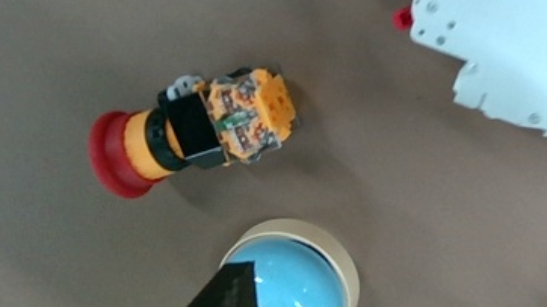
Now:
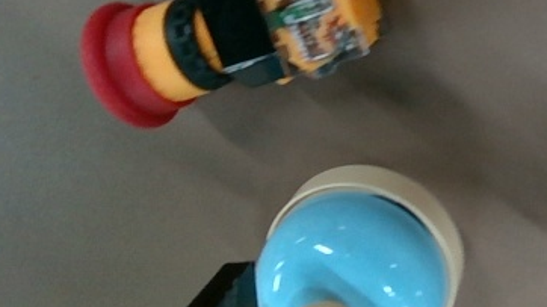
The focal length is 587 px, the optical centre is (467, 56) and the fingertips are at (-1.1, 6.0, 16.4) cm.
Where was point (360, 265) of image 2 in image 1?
[282, 290]
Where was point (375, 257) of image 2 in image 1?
[292, 284]
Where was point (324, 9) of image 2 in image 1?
[252, 119]
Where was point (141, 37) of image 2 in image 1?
[129, 135]
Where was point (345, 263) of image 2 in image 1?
[271, 289]
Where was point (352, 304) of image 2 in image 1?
out of view
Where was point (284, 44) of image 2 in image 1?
[226, 141]
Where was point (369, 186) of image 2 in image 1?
[289, 234]
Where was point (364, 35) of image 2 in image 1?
[279, 134]
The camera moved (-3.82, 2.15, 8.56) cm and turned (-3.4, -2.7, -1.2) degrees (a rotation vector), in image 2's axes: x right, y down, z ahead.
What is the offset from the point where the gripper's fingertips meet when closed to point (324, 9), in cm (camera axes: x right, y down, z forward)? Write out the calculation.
In image 1: (252, 119)
Lens distortion: small
Corrected for the turn = (252, 119) rotated by (3.4, 2.7, 1.2) degrees = (283, 79)
Shift in y = 79 - 9 = 70 px
Pixels from centre = 79 - 56 = 23 px
Depth = (focal length * move down - pixels from centre * move ahead) / shift = (587 * 2.15 - 23 * 8.56) / 70 = (1262.05 - 196.88) / 70 = 1065.17 / 70 = 15.2 cm
Right of the camera = (x - centre x) * depth / focal length = (324 - 467) * 15.2 / 587 = -3.7 cm
Down from the camera = (y - centre y) * depth / focal length = (9 - 56) * 15.2 / 587 = -1.2 cm
Offset = (right, down, depth) - fingertips = (-3.7, -1.2, 15.2) - (-1.1, 6.0, 16.4) = (-2.6, -7.2, -1.2) cm
Would closing now pinch that exact spot? no
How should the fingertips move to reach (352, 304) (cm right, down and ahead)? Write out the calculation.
In image 1: out of view, so can't triangulate
Estimated depth ≈ 16.2 cm
Right of the camera = (x - centre x) * depth / focal length = (352 - 467) * 16.2 / 587 = -3.2 cm
Down from the camera = (y - centre y) * depth / focal length = (304 - 56) * 16.2 / 587 = 6.8 cm
Offset = (right, down, depth) - fingertips = (-3.2, 6.8, 16.2) - (-1.1, 6.0, 16.4) = (-2.1, 0.8, -0.2) cm
Would closing now pinch that exact spot? maybe
